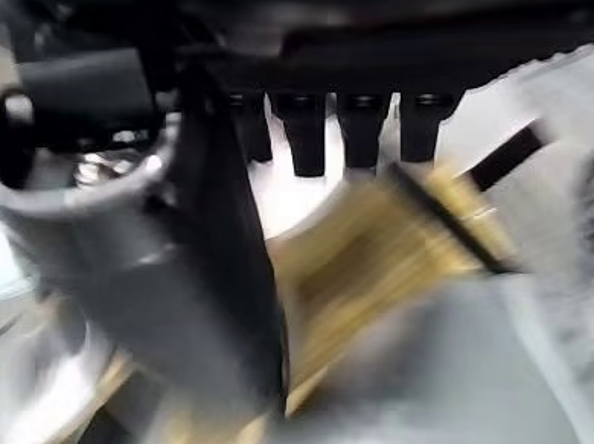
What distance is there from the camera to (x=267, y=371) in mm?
86

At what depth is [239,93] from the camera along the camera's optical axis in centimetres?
7.0

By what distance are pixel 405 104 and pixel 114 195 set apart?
64mm

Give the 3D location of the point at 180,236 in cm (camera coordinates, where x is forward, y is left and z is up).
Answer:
(5.8, 1.4, -0.2)

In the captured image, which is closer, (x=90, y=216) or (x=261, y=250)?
(x=90, y=216)

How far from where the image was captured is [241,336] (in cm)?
7.6

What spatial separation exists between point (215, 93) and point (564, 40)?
4.5cm

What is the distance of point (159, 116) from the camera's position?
56mm

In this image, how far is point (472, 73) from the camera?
0.06 meters

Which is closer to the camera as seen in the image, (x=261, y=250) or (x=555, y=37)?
(x=555, y=37)

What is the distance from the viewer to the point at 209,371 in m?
0.08

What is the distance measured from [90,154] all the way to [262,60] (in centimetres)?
2.4

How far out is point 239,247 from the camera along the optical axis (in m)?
0.07

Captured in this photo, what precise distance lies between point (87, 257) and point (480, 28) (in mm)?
55

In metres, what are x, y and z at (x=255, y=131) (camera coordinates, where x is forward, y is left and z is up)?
(0.127, 0.011, 0.025)

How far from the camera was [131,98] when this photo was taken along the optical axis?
0.06 meters

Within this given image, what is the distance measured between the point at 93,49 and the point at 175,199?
1.9 centimetres

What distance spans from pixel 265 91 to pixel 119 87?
0.93 inches

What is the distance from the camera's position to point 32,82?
54 millimetres

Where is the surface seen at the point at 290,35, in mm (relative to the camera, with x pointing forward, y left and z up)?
(54, 1, 22)
